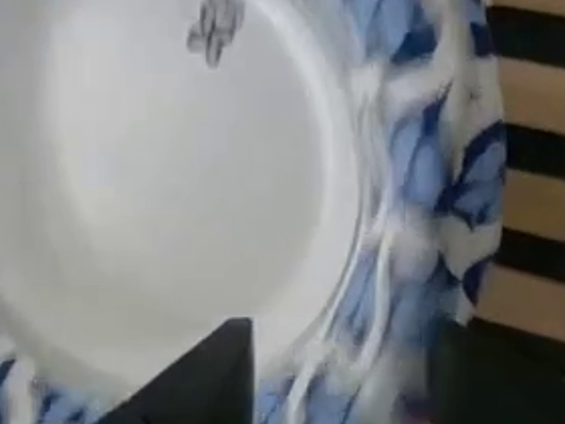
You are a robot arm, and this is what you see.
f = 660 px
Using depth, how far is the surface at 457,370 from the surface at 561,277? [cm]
10.2
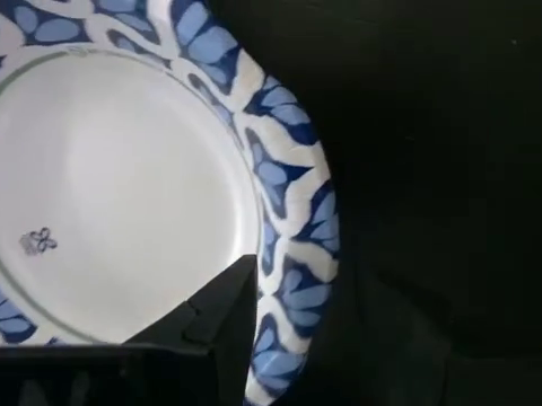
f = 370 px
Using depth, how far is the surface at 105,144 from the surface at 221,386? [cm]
12.4
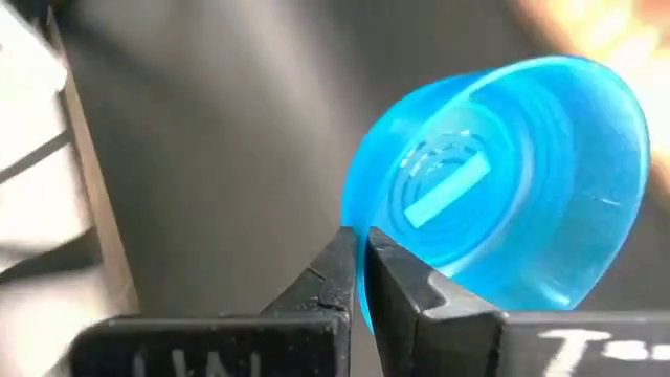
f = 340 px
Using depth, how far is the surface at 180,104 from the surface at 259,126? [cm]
9.1
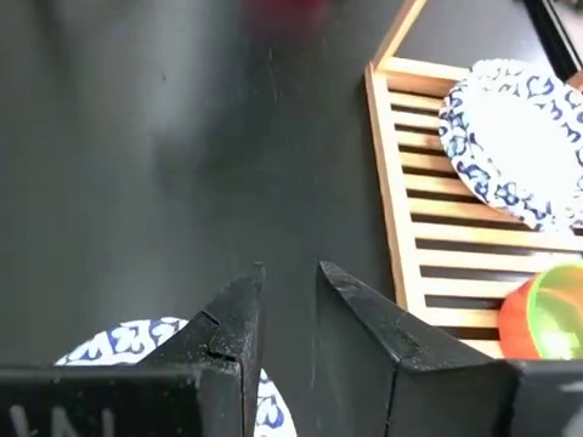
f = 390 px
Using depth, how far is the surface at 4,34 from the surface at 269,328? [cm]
39.2
